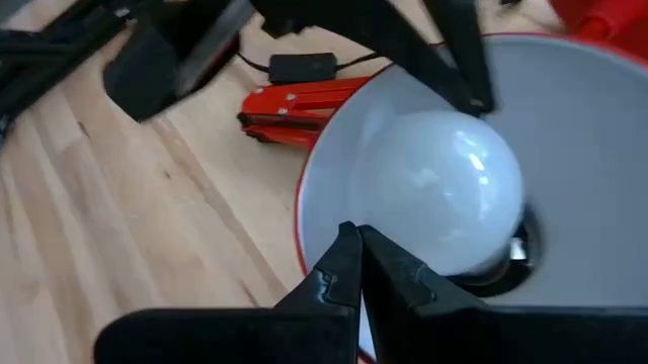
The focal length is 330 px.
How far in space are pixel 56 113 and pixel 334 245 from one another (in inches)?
16.01

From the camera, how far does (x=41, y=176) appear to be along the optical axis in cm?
32.6

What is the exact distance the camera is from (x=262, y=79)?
297 millimetres

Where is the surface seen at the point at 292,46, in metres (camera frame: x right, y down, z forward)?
(-0.034, -0.127, 0.301)

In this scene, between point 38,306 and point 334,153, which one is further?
point 38,306

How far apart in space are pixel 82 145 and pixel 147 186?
10.2 cm

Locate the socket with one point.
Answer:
[514, 251]

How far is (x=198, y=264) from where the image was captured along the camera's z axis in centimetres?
25.4

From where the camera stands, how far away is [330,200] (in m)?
0.14

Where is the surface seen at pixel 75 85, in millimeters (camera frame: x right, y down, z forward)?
(-280, -109, 359)

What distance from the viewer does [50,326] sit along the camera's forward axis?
0.27m

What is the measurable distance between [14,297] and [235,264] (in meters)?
0.21

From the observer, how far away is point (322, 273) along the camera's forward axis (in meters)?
0.07

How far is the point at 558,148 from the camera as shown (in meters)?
0.14

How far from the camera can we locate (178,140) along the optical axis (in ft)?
0.98

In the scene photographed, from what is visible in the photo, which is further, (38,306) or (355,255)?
(38,306)

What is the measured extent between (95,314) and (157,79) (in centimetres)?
23.8

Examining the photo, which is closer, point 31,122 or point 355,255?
point 355,255
